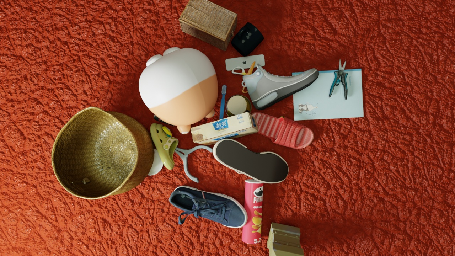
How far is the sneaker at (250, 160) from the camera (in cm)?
118.8
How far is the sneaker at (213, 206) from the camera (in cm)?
115.2
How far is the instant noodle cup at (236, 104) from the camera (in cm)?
117.5
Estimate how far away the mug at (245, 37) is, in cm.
117.3
